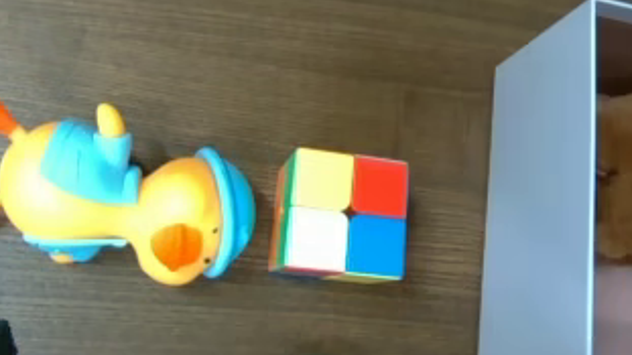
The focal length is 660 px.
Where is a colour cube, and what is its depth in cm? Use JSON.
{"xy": [340, 197], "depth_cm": 27.4}
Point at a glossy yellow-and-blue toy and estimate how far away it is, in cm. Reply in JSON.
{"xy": [78, 199], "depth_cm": 25.2}
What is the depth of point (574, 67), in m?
0.293
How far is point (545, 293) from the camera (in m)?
0.275
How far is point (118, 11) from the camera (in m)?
0.327
